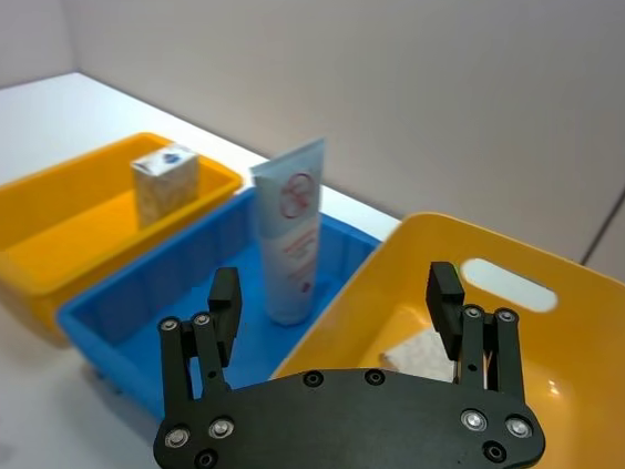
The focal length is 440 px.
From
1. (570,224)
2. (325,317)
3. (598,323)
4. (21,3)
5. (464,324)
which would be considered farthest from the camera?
(21,3)

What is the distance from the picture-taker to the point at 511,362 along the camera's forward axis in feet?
0.45

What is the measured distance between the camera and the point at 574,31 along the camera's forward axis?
32.7cm

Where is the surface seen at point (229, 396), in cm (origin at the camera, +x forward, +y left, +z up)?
(12.0, 2.3, -4.4)

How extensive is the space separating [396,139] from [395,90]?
0.184ft

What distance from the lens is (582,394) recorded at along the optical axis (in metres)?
0.36

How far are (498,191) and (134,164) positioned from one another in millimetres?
372

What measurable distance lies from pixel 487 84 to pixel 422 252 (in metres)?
0.16

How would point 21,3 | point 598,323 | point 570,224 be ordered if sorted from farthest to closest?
point 21,3, point 570,224, point 598,323

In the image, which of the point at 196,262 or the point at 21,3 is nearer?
the point at 196,262

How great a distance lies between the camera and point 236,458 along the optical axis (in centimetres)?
10.5

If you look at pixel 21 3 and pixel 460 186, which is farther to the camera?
pixel 21 3

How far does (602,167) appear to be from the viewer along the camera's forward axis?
0.36 metres

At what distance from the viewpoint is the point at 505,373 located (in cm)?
13.5

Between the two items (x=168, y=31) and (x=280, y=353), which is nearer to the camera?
(x=280, y=353)

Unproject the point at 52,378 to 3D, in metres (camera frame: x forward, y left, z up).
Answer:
(0.376, 0.224, -0.125)

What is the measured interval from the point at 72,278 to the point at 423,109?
0.37m

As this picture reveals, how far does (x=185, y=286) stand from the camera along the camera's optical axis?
435 millimetres

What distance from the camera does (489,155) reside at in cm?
42.5

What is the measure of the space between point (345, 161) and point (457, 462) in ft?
1.59

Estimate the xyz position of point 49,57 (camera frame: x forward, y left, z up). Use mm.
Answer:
(853, 519, 350)

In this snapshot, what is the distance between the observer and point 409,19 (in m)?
0.41

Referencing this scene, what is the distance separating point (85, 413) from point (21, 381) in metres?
0.07
